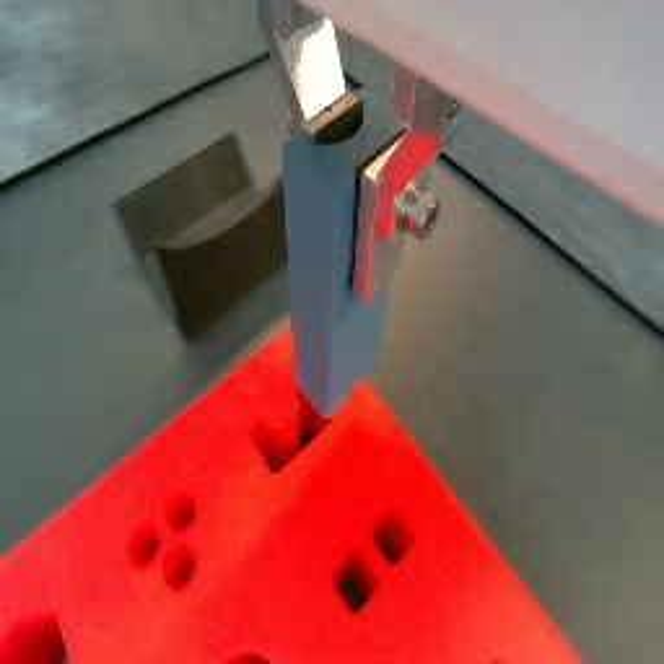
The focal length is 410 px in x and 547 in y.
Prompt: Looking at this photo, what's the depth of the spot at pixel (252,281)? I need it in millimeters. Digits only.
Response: 332

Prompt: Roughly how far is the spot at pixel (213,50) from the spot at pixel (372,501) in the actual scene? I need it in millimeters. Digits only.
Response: 441

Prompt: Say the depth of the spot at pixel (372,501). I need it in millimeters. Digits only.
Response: 207

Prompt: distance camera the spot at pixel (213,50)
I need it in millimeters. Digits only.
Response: 474

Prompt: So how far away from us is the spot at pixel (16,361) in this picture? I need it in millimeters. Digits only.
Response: 300

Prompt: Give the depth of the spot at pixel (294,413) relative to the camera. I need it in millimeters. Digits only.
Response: 229

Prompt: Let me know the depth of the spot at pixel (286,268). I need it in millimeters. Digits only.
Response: 348

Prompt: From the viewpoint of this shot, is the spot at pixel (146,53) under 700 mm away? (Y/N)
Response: Y

